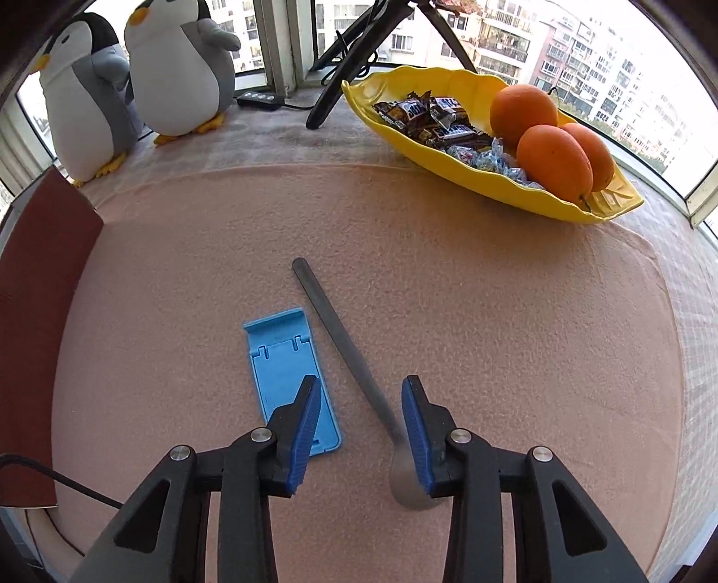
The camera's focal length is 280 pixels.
1. Estimate the camera's range to the yellow dish at column 553, row 206. A rough figure will do.
I'd estimate 5 inches.
2. Nearer to camera: the metal spoon at column 341, row 341, or the spot at column 194, row 228?
The metal spoon at column 341, row 341 is closest.
3. What's the range from the camera to the blue phone stand at column 290, row 375? A rough figure will do.
Roughly 5 inches.
4. How far away does the spot at column 402, row 258 sit from the point where this was shot? A rough figure will do.
Maybe 7 inches.
5. distance from the spot at column 447, row 207 to the metal spoon at column 341, row 341? A rough figure will do.
The distance is about 5 inches.
6. Quick one: the spot at column 573, row 375 or the spot at column 247, row 442, which is farther out from the camera?
It would be the spot at column 573, row 375.
7. Please report the distance between the lens and the spot at column 505, row 318. A rough figure will do.
About 6 inches from the camera.
